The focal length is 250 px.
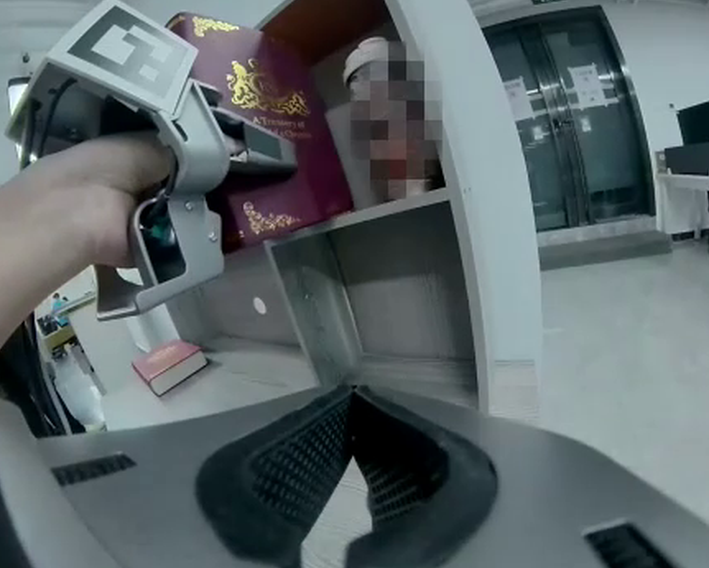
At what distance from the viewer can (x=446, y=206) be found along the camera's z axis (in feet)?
1.07

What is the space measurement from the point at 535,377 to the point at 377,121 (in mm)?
394

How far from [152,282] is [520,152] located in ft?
1.27

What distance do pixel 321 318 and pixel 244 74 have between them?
1.121ft

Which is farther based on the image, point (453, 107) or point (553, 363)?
point (553, 363)

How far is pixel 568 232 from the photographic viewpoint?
198.0 cm

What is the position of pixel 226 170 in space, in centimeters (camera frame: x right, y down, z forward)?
(-7.0, -6.1, 11.9)

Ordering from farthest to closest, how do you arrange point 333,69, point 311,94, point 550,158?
point 550,158 → point 333,69 → point 311,94

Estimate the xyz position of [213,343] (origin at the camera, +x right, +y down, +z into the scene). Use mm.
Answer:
(-469, 202, 763)

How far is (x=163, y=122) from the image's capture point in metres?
0.08

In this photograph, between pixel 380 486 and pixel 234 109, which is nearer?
pixel 380 486

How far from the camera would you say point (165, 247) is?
11.0 centimetres

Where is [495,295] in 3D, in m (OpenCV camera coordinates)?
(0.206, 0.019, 0.334)

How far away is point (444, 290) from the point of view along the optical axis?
0.37 metres

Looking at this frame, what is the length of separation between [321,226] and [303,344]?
0.19m

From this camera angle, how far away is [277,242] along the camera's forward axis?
1.065ft

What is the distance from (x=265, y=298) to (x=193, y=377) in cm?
28.3

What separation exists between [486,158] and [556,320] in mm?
1639

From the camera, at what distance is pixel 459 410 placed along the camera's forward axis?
0.08m

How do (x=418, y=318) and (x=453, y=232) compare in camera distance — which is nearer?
(x=453, y=232)

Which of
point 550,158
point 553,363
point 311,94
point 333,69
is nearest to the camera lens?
point 311,94

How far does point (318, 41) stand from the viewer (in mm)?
257

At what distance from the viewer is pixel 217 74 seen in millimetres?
147
